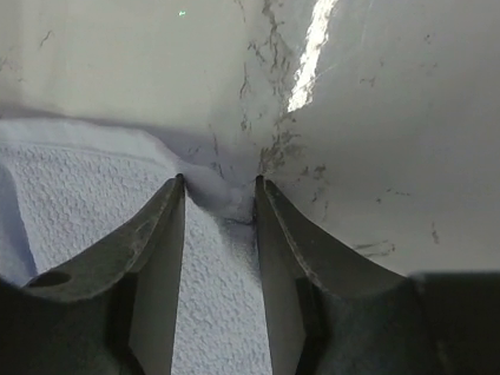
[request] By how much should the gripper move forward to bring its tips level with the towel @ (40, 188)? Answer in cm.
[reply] 3.6 centimeters
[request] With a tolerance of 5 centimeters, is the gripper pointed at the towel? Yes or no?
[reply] no
